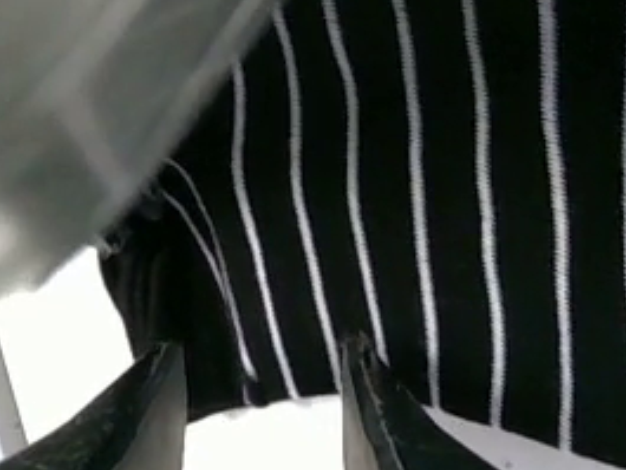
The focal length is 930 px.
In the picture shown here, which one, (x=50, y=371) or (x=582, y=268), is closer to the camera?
(x=582, y=268)

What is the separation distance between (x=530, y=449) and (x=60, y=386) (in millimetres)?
138

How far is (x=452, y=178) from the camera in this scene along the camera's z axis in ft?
0.464

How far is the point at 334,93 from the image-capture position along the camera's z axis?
0.151 m

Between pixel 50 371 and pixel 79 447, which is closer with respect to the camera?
pixel 79 447

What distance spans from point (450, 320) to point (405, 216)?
1.8 cm

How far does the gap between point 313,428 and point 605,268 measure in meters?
0.072

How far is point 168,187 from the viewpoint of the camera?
178mm

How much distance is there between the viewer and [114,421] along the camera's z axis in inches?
4.26

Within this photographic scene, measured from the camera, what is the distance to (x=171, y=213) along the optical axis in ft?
0.587

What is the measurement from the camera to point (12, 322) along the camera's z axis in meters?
0.247

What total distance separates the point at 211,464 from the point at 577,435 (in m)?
0.092

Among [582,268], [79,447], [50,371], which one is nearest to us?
[79,447]

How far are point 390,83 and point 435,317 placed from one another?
3.8 centimetres

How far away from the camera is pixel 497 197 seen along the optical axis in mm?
137

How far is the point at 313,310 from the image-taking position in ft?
0.545

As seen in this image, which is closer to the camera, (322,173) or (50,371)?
(322,173)

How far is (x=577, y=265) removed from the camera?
0.131 metres

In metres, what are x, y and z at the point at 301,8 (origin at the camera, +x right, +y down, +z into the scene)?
(-0.002, -0.036, 0.150)

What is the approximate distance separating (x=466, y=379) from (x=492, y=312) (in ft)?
0.043

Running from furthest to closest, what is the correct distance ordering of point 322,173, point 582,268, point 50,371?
1. point 50,371
2. point 322,173
3. point 582,268

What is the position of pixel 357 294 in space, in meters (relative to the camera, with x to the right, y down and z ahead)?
(0.008, 0.010, 0.159)

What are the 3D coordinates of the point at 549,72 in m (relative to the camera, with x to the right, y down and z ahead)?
(0.032, -0.022, 0.126)
